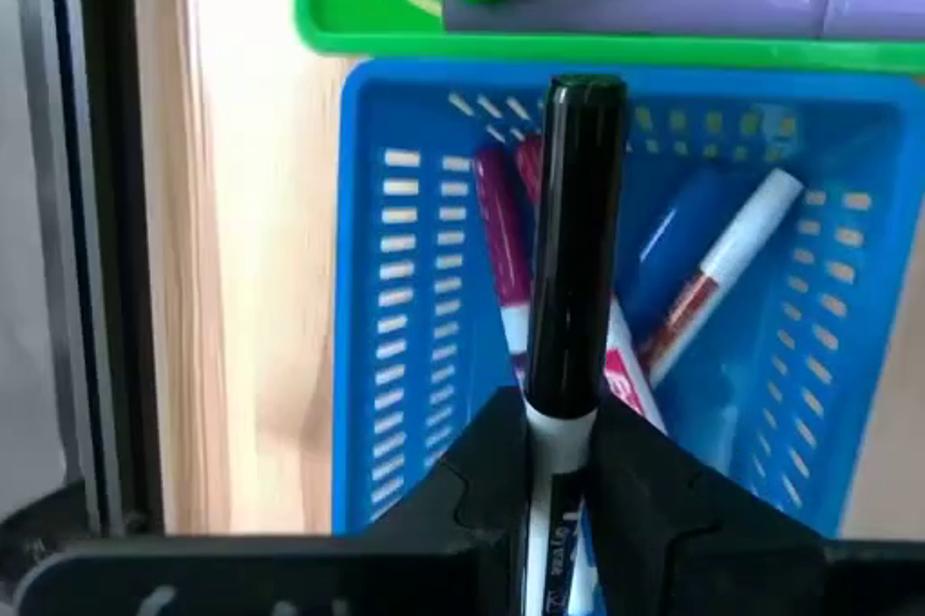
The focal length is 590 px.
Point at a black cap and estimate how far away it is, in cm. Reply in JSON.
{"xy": [587, 96], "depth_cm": 6.7}
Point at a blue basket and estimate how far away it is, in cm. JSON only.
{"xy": [764, 394], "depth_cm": 15.6}
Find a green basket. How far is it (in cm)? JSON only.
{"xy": [353, 20], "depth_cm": 13.2}
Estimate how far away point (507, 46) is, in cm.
11.5
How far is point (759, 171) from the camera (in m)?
0.15
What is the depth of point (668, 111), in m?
0.12
